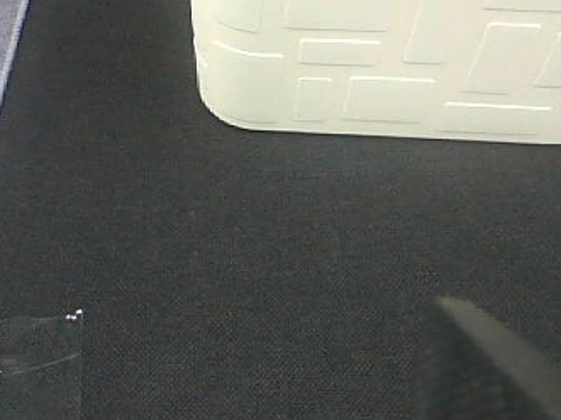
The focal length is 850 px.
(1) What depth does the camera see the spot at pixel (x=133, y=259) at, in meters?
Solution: roughly 0.401 m
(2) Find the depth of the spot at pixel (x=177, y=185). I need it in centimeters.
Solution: roughly 42.7 cm
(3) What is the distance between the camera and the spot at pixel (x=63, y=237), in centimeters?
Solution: roughly 40.3 cm
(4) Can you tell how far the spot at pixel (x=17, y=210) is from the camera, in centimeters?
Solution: roughly 40.9 cm
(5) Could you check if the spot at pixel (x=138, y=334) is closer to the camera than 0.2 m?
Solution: no
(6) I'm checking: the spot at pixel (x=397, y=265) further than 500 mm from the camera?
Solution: no
